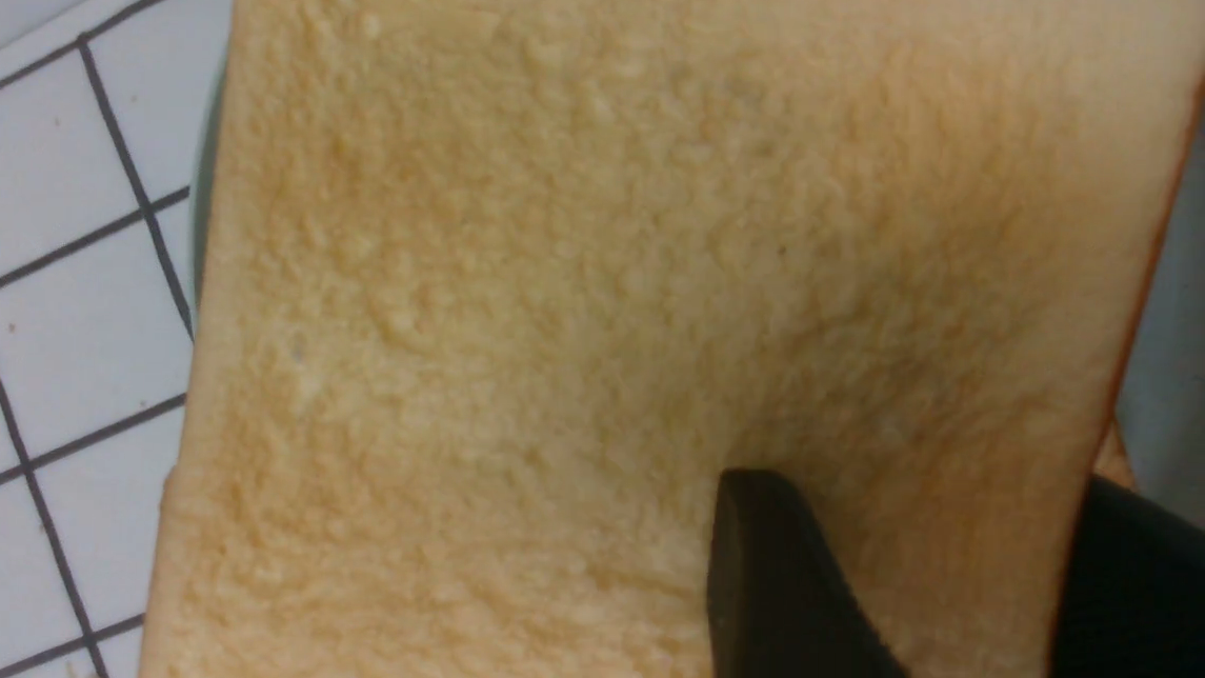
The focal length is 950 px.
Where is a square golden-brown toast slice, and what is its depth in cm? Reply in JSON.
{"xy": [594, 287], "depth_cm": 10.7}
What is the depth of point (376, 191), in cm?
10.9
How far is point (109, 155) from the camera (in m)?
0.21
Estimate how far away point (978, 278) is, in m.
0.10
